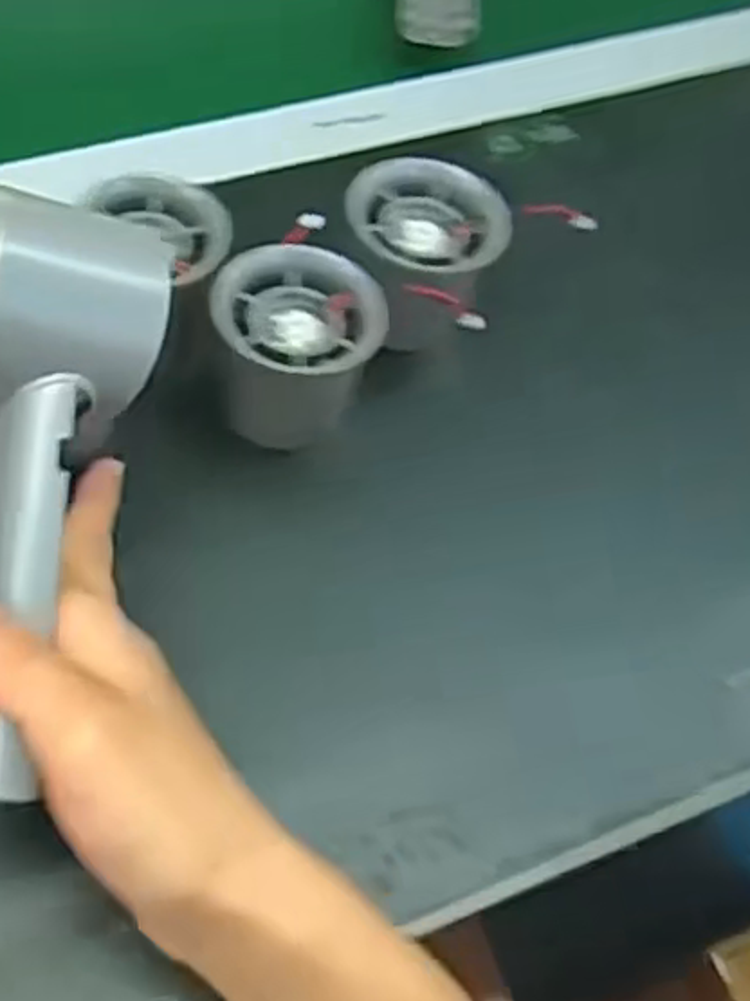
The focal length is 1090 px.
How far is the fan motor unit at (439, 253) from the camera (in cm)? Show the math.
Endpoints: (422, 156), (422, 350)
Physical size ≈ 7.6 cm
Size in pixels = 350 − 156 = 194 px
Depth = focal length × physical size ÷ size in pixels = 1090 × 7.6 ÷ 194 = 42.7 cm
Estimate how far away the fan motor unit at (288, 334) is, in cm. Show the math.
Endpoints: (296, 244), (296, 450)
Physical size ≈ 7.4 cm
Size in pixels = 450 − 244 = 206 px
Depth = focal length × physical size ÷ size in pixels = 1090 × 7.4 ÷ 206 = 39.2 cm
